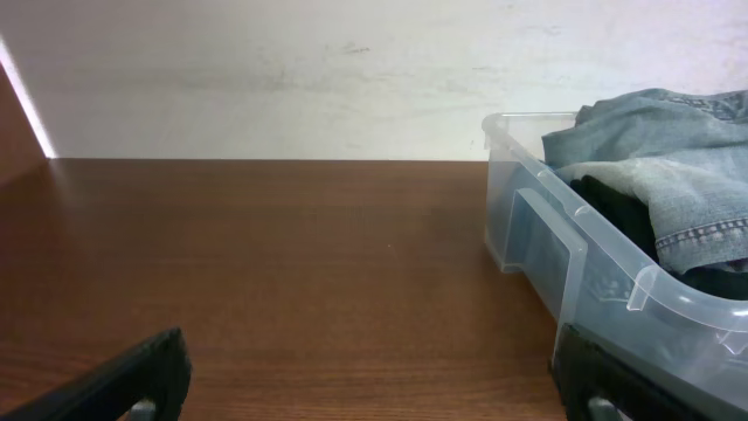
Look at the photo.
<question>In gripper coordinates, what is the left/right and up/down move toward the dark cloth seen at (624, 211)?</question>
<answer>right by 184 millimetres and down by 50 millimetres</answer>
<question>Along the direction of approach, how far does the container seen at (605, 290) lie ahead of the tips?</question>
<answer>122 millimetres</answer>
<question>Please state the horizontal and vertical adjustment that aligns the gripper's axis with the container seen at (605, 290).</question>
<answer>right by 145 millimetres and down by 77 millimetres</answer>
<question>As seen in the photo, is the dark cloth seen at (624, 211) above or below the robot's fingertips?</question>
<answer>above</answer>
